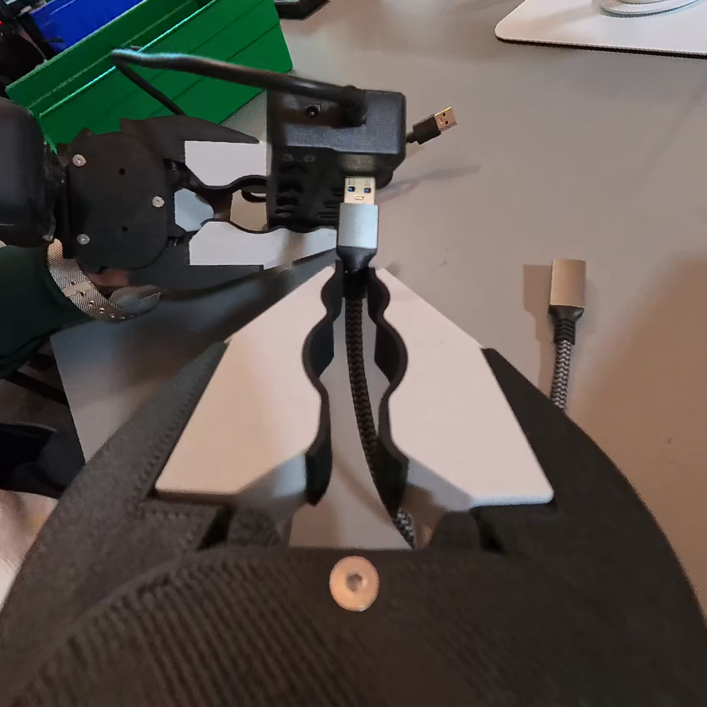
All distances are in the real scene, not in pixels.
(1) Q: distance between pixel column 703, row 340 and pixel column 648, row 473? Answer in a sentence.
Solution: In the real scene, pixel column 703, row 340 and pixel column 648, row 473 are separated by 6.7 cm, point to point.
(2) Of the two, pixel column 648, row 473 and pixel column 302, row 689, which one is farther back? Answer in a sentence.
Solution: Comparing how far pixel column 648, row 473 and pixel column 302, row 689 are from the camera, the farther is pixel column 648, row 473.
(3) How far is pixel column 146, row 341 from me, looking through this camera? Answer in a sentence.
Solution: Seen from the camera, pixel column 146, row 341 lies at a depth of 29.9 cm.
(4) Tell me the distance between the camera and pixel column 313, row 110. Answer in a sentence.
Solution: In camera coordinates, pixel column 313, row 110 has a depth of 11.8 cm.
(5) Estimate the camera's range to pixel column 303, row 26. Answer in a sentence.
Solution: From the lens, pixel column 303, row 26 is about 52.7 cm away.
